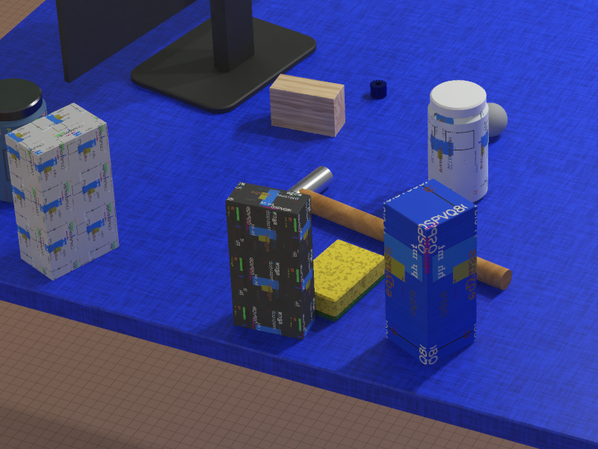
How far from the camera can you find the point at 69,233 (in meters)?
2.652

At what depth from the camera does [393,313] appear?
251.9 centimetres

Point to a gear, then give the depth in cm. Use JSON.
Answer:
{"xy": [378, 89], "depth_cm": 296.3}

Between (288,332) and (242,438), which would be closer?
(288,332)

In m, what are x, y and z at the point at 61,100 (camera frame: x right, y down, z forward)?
(-0.311, -0.162, 2.998)

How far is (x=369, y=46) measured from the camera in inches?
121.44

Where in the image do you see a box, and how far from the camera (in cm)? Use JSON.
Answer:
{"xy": [271, 260], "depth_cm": 250.6}

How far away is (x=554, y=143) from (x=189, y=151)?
0.459m

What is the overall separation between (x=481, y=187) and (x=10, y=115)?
57.0 centimetres

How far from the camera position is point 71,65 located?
2.789m

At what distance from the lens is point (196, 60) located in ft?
10.006

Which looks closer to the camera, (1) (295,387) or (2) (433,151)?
(2) (433,151)

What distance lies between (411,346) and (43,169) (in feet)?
1.513

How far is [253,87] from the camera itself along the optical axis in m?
2.988

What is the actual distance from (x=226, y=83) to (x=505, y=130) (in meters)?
0.378

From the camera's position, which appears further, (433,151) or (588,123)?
(588,123)

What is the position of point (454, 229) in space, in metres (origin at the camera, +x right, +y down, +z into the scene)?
(0.166, 0.005, 2.430)

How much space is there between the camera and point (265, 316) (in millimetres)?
2554

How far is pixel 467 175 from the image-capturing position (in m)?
2.731
